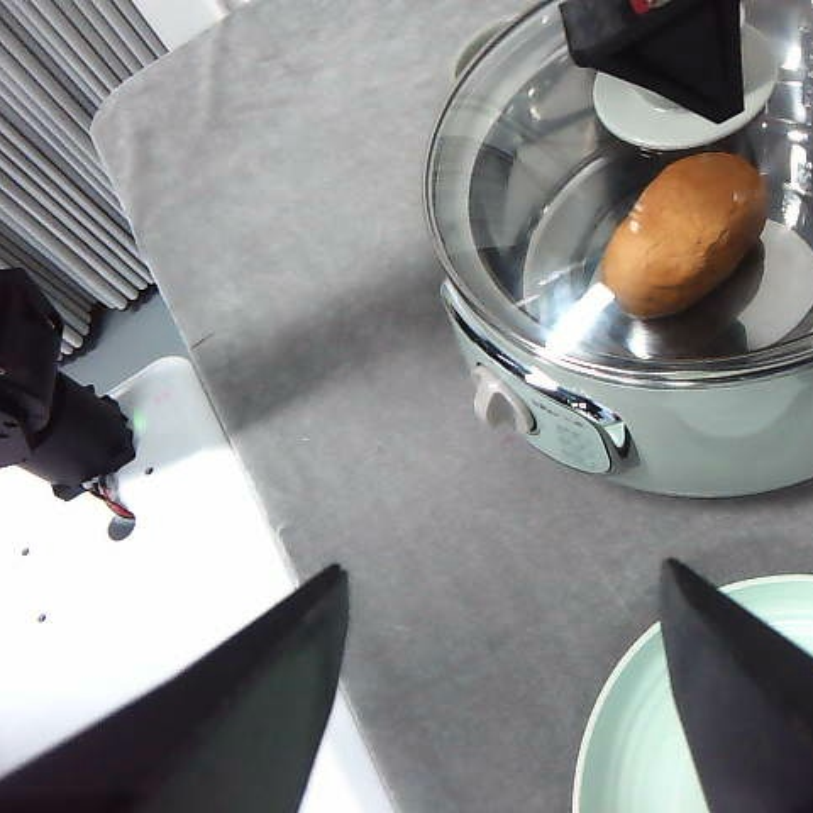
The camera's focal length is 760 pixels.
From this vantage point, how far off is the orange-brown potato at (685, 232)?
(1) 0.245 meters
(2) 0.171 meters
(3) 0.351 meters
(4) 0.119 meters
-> 3
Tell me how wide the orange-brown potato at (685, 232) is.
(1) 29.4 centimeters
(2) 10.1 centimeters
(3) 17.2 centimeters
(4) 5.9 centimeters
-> 4
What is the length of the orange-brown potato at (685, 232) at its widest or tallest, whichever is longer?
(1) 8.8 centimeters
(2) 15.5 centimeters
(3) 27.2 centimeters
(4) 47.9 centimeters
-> 1
